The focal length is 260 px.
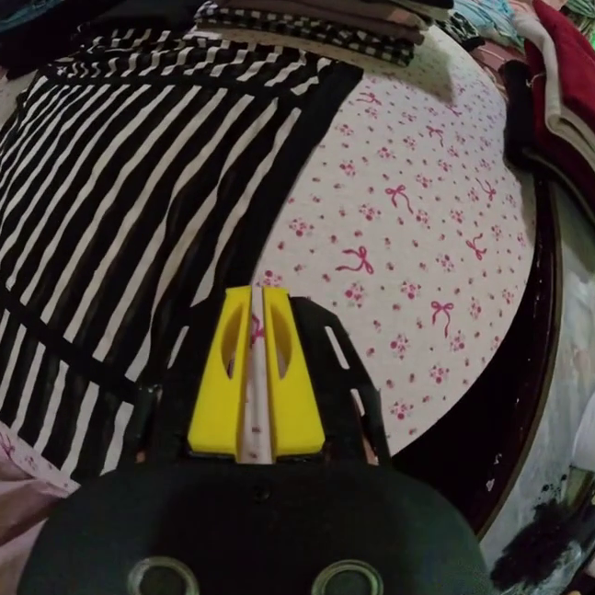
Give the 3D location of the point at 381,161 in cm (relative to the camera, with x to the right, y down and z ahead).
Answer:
(7.7, -11.8, 20.5)

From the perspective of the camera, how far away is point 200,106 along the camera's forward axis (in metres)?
0.195

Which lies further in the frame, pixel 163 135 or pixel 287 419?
pixel 163 135

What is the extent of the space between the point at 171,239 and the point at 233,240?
0.046 m

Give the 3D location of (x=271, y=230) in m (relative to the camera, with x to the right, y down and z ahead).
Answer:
(-0.018, -0.048, 0.182)

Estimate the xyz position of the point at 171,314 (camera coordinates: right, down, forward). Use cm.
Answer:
(-8.5, 1.2, 16.1)

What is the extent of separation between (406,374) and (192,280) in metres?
0.165

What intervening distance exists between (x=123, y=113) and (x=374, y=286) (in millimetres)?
295

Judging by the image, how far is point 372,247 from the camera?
0.189 m

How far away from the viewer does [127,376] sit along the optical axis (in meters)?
0.148

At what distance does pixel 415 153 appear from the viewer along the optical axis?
0.213 metres

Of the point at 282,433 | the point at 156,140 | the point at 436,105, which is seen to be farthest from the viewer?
the point at 436,105

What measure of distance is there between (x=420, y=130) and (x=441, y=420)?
26.9 cm

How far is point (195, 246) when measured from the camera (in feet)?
0.555

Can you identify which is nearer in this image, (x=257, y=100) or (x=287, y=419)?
(x=287, y=419)

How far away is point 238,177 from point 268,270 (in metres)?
0.079

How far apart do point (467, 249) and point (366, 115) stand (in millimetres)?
158

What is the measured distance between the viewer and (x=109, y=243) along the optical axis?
16.2 cm

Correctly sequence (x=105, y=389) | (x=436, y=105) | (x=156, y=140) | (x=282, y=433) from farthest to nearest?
1. (x=436, y=105)
2. (x=156, y=140)
3. (x=105, y=389)
4. (x=282, y=433)

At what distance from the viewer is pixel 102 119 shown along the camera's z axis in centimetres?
18.2

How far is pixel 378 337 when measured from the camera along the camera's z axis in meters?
0.177

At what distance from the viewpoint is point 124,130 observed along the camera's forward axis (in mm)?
181

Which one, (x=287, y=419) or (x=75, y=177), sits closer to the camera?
(x=287, y=419)
